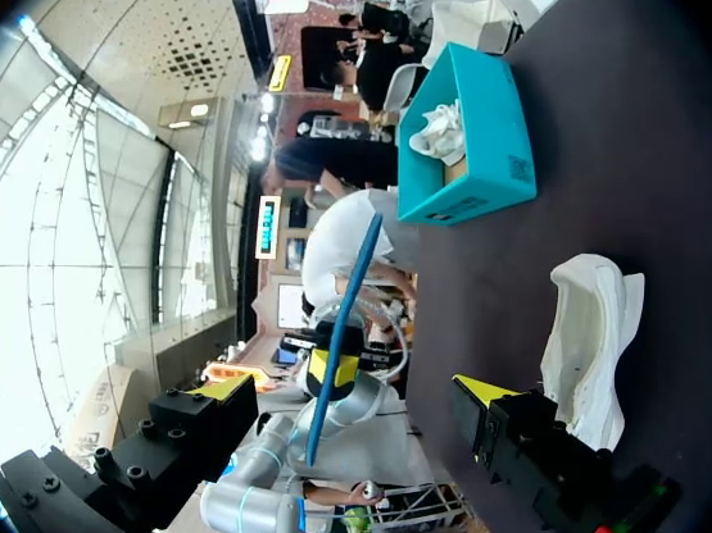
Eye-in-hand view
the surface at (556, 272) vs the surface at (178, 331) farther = the surface at (178, 331)
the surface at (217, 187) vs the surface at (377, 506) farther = the surface at (217, 187)
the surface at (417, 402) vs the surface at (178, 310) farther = the surface at (178, 310)
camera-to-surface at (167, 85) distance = 3.89 m
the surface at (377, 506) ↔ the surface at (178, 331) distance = 5.65 m
